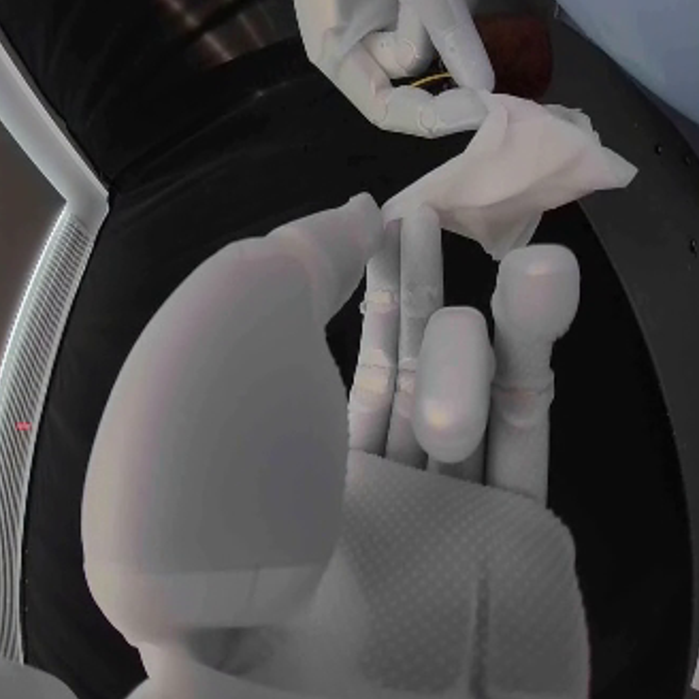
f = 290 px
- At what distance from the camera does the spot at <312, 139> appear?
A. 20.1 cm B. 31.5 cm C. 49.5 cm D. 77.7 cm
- D
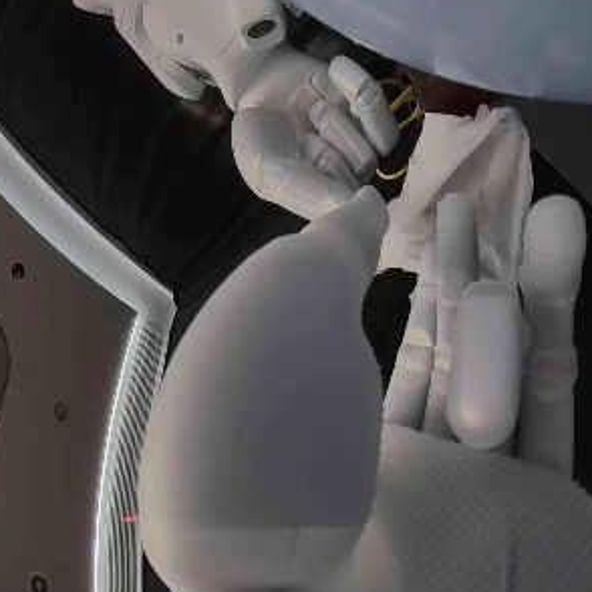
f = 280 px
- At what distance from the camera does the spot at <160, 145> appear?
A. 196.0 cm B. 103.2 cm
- B
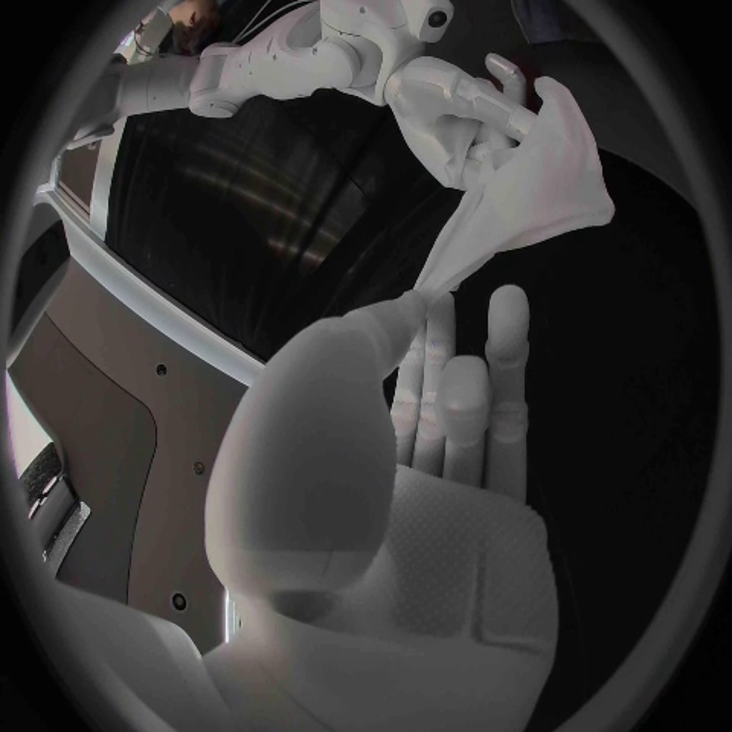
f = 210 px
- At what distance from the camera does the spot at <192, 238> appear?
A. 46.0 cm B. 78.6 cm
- B
